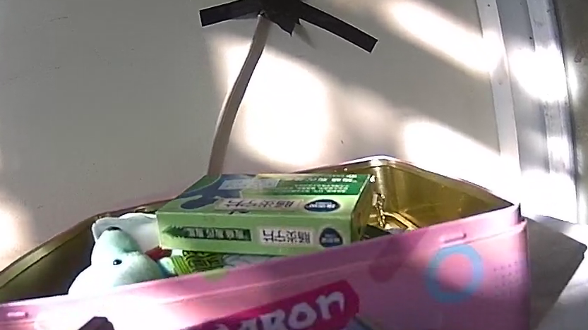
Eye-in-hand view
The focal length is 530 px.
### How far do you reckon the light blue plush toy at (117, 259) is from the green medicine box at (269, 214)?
The distance of the light blue plush toy at (117, 259) from the green medicine box at (269, 214) is about 0.106 m.

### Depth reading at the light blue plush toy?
The camera is separated from the light blue plush toy by 0.335 m.

